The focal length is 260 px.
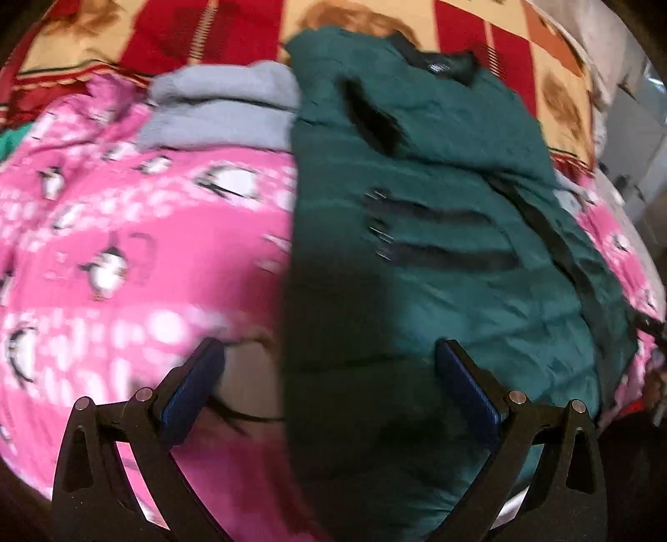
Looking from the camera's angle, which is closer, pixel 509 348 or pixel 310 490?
pixel 310 490

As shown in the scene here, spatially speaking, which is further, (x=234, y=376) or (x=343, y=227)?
(x=343, y=227)

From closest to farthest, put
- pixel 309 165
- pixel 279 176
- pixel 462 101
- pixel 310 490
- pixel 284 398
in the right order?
pixel 310 490
pixel 284 398
pixel 309 165
pixel 279 176
pixel 462 101

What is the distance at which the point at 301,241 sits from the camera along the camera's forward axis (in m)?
0.141

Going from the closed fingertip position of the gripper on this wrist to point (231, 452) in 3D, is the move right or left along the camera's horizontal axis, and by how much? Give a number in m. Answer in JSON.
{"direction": "left", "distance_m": 0.042}

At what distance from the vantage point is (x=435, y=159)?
0.203 m

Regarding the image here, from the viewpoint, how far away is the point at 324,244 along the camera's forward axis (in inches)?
5.34

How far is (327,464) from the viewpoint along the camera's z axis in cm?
8.1

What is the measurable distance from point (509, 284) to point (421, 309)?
0.068 meters

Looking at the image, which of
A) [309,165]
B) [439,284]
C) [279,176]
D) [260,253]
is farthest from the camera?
[279,176]

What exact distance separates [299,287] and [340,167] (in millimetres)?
96

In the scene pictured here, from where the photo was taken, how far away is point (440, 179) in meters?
0.191

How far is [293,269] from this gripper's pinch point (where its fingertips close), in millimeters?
42

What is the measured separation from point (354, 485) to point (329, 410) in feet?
0.111

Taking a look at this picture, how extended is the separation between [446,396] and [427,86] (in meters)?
0.313

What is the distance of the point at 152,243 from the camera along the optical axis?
5.46 inches

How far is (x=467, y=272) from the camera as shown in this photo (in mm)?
131

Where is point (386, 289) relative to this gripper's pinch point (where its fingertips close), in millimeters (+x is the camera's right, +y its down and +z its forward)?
(27, -28, -10)

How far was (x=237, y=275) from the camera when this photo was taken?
136 mm

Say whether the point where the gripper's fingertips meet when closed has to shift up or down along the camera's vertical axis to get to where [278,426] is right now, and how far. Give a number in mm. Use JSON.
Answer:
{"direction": "down", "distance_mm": 32}

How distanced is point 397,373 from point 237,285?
9.2cm

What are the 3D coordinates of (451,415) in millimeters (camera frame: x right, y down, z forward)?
(51, 59, 88)

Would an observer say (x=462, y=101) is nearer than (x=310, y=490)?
No

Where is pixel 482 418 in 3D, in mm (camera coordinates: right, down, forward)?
(50, 47, 64)

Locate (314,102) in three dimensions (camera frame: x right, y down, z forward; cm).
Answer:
(-1.5, -17.6, 22.2)

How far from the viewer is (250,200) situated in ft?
0.571
